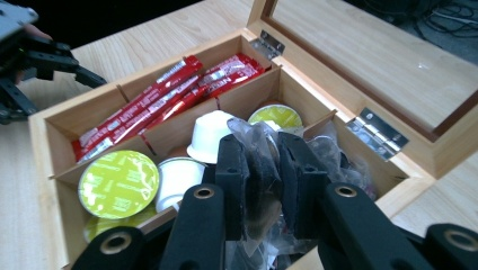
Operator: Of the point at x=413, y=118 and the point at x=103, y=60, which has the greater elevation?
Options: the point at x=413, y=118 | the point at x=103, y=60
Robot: the point at x=413, y=118
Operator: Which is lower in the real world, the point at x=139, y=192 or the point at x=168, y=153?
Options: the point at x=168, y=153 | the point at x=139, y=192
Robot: the point at x=168, y=153
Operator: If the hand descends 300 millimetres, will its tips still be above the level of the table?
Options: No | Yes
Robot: No
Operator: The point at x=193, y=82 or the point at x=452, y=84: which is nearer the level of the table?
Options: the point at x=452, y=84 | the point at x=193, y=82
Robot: the point at x=452, y=84
